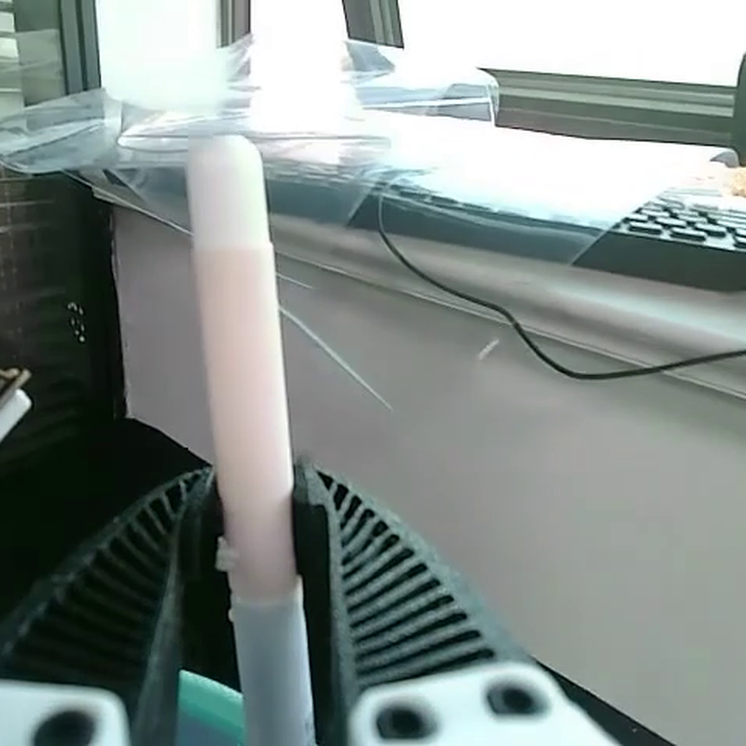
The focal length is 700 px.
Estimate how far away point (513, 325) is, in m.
0.368
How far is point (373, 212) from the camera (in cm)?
39.4
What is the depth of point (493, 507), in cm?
44.4
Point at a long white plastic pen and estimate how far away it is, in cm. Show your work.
Position in the image: (227, 195)
Edges: (215, 445), (290, 438)
Span in the image = sqrt((290 - 215)^2 + (445 - 438)^2) = 75 px
Actual span ≈ 1.3 cm
Distance from the camera = focal length * actual span / span in the image = 700 * 1.3 / 75 = 12.1 cm
